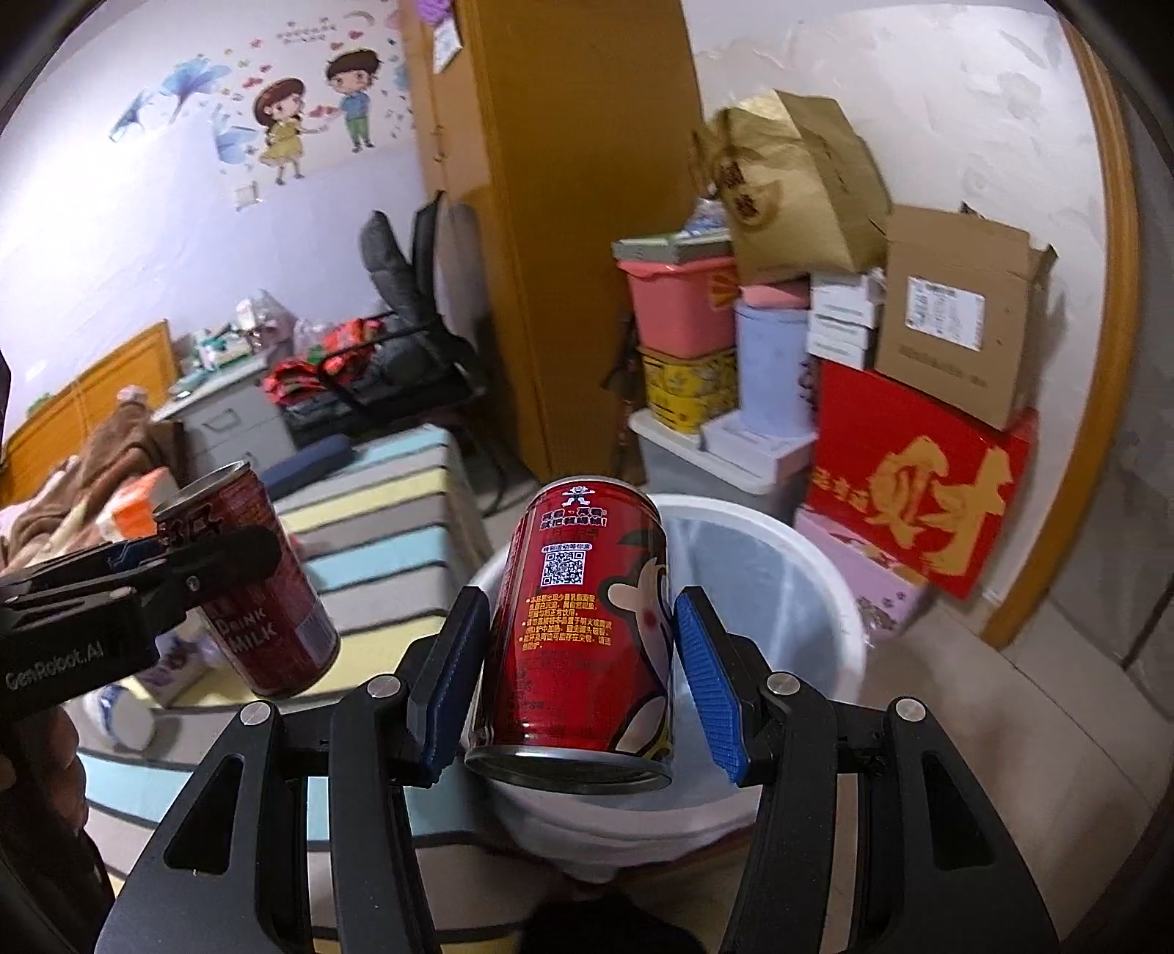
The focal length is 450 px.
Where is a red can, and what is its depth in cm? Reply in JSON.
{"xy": [577, 680], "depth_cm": 8.6}
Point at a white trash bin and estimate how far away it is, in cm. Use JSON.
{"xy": [772, 588], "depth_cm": 29.4}
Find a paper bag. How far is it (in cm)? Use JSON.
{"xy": [797, 180], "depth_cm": 48.4}
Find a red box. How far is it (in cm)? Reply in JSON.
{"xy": [915, 475], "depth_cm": 56.9}
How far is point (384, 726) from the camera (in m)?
0.06
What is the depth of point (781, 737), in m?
0.06
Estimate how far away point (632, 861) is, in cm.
14.4
